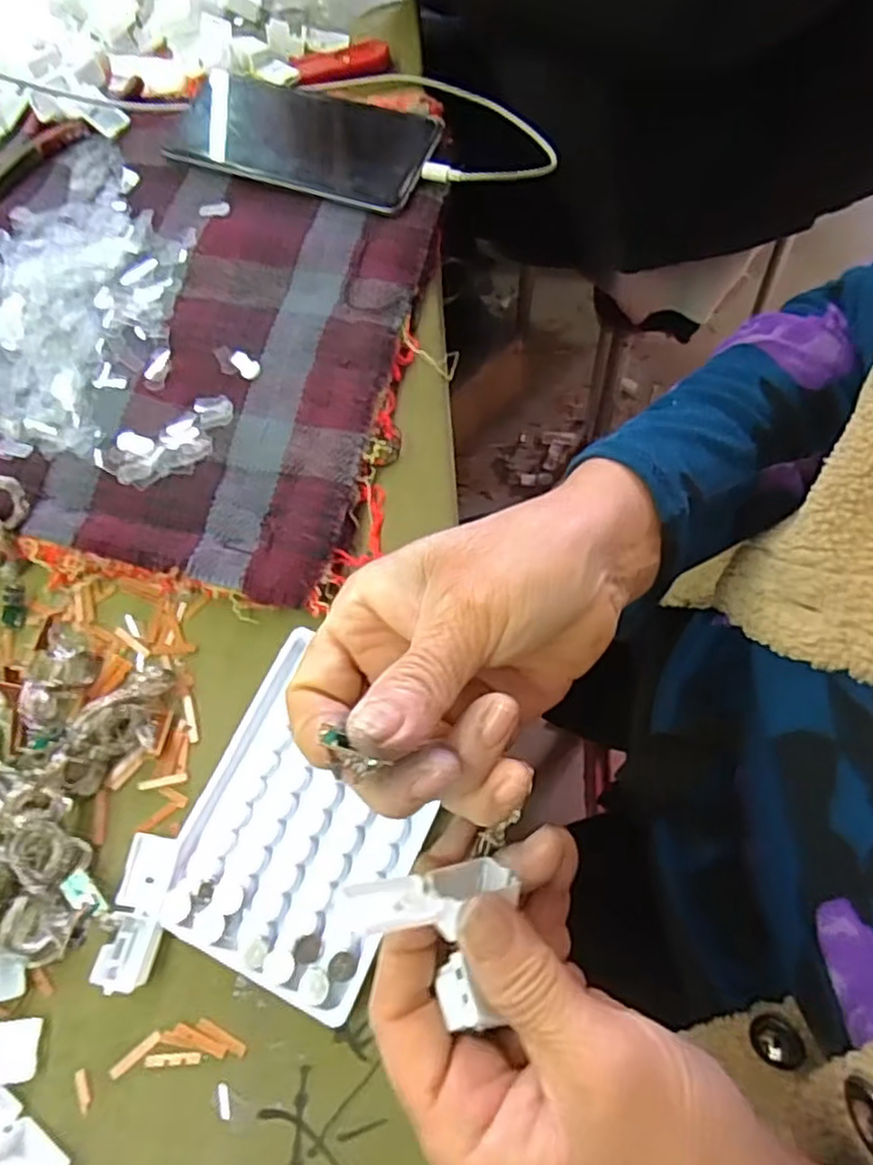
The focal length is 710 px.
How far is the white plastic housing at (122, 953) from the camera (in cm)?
28.2
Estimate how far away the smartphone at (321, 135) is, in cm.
43.6
